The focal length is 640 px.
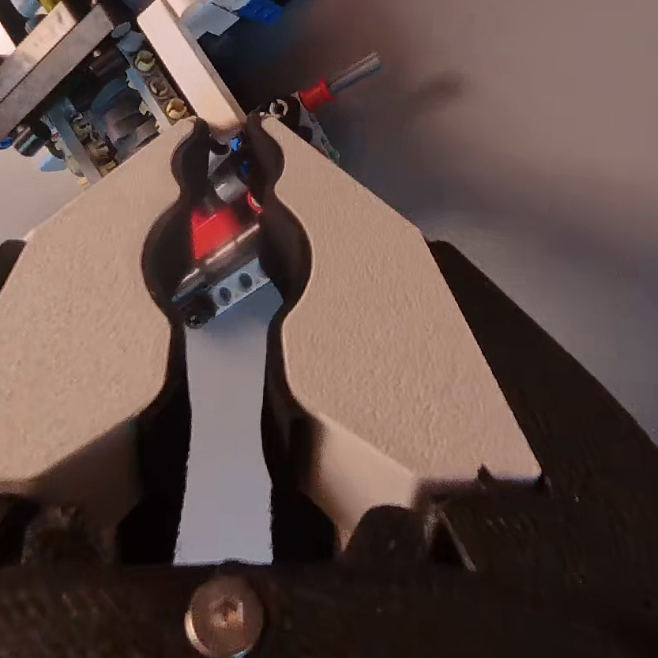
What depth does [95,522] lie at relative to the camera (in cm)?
7.3

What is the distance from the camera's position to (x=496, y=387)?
0.267ft

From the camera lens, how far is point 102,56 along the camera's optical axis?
5.47 inches

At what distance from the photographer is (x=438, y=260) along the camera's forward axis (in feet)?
0.317

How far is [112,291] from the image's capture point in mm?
84

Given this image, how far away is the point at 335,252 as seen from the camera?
0.312 feet

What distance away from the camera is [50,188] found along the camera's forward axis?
0.214 metres

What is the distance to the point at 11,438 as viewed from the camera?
6.7 centimetres

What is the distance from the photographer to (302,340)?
0.082 metres

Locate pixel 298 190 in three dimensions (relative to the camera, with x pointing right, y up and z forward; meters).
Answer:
(-0.006, 0.024, 0.106)
